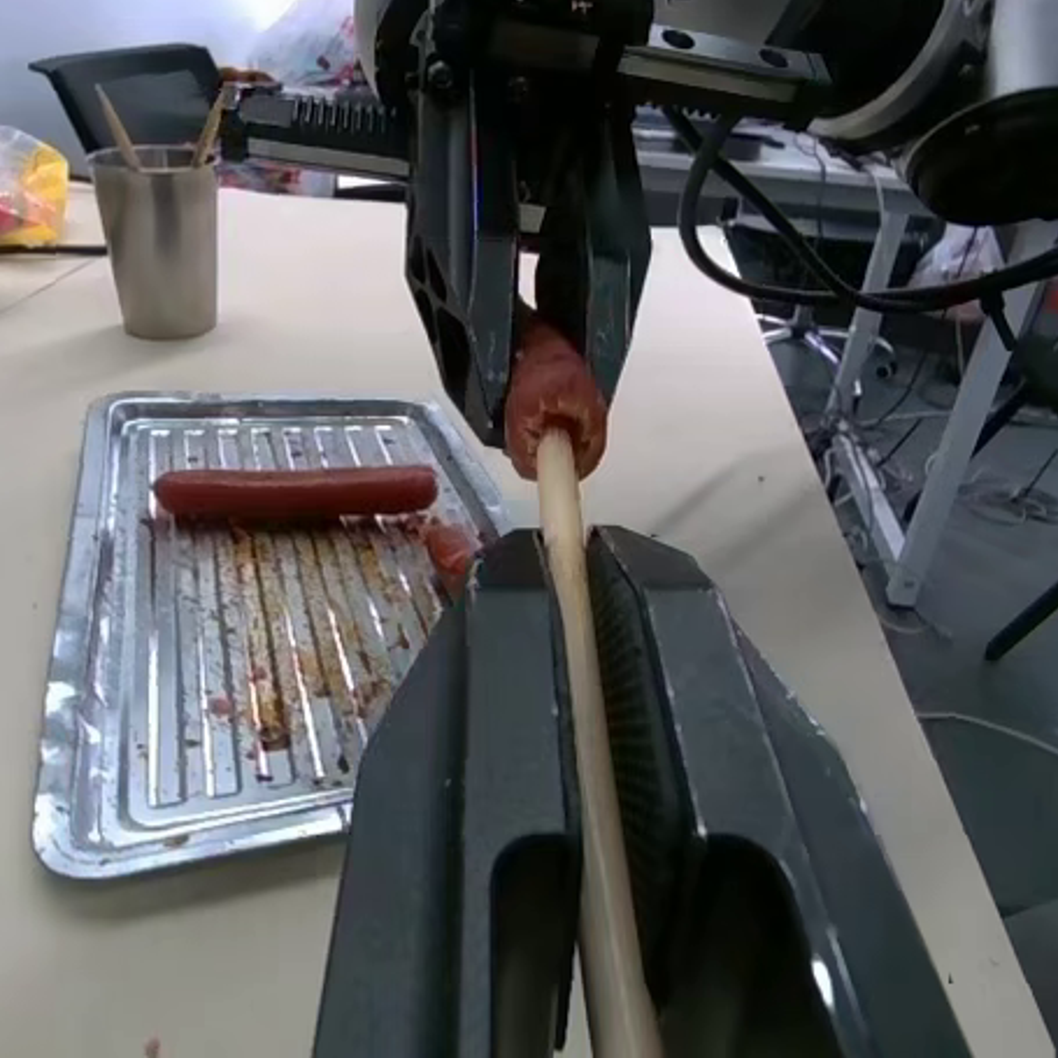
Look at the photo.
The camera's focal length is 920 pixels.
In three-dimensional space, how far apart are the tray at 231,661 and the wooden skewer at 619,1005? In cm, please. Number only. 20
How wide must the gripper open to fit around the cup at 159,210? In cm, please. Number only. 5
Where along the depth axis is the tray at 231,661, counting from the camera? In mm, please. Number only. 248
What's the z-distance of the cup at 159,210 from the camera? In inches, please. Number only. 18
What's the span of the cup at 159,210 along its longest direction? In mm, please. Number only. 102
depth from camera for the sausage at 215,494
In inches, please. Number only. 12
